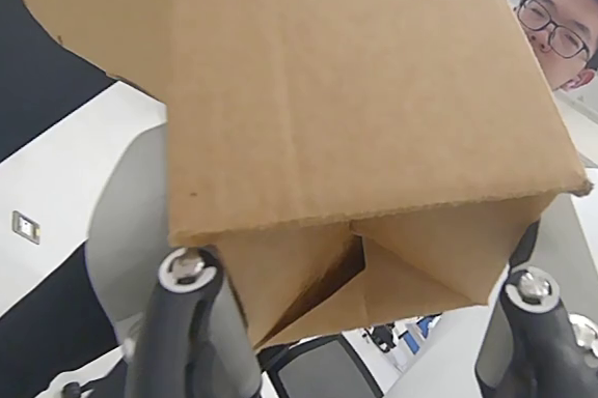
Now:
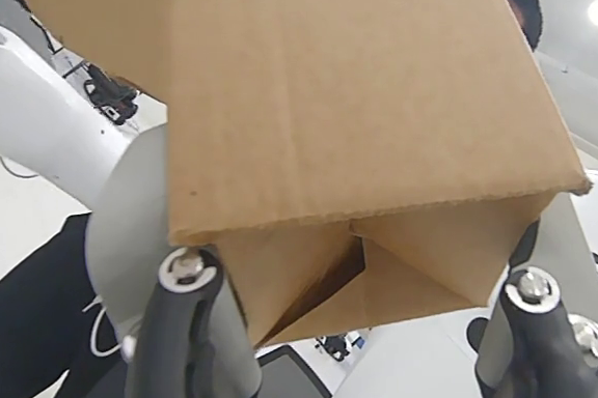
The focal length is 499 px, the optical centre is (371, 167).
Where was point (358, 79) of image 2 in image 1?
moved
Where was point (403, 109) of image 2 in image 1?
moved
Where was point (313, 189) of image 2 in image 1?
moved
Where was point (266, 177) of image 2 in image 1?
moved
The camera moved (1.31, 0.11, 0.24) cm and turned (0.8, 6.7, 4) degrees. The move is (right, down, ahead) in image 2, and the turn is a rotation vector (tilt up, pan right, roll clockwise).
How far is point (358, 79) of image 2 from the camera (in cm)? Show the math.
Match in image 1: it moved, so can't triangulate
Estimated depth ≈ 10.6 cm
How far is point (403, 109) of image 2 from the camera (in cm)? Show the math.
Match in image 1: it moved, so can't triangulate
Estimated depth ≈ 10.3 cm
